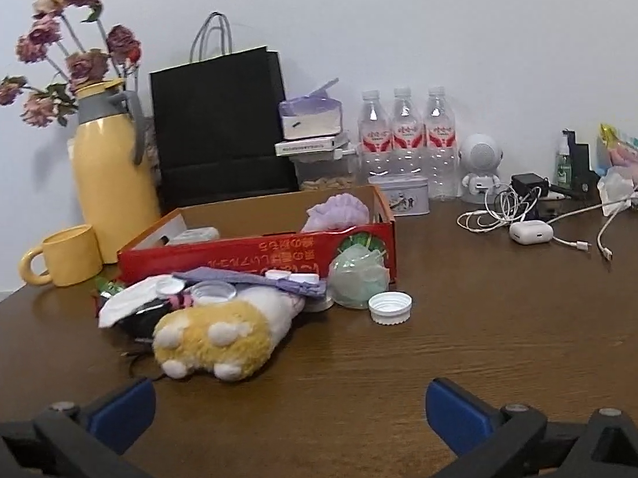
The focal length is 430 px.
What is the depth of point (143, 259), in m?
0.487
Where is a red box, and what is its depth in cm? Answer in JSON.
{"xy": [270, 244], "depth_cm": 46.0}
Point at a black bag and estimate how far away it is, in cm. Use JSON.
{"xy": [215, 111], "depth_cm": 73.3}
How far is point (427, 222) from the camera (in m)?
0.665
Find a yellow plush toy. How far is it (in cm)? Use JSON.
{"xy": [228, 338], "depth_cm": 31.9}
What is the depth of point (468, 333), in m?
0.354
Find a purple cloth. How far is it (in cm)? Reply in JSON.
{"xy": [203, 273], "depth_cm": 43.0}
